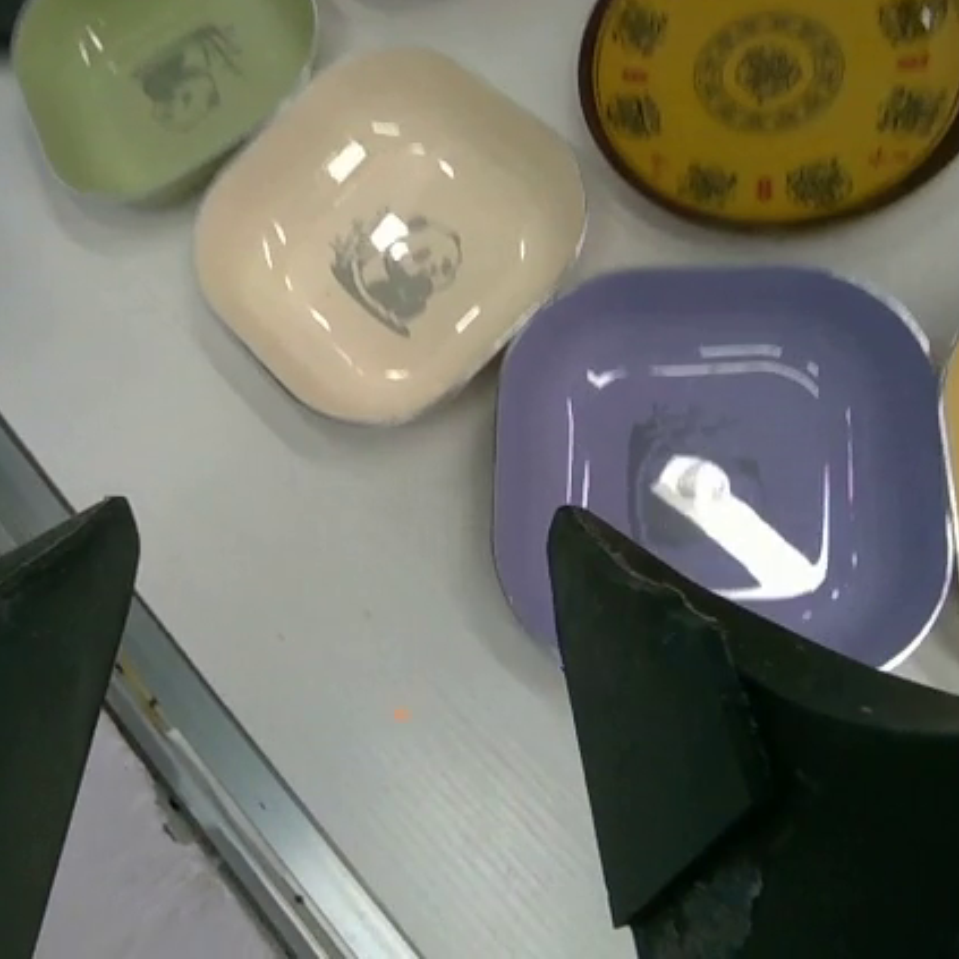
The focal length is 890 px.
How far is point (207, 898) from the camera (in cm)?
34.8
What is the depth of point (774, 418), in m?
0.33
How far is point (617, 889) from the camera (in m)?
0.11
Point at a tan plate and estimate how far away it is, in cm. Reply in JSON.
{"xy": [379, 243], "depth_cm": 38.9}
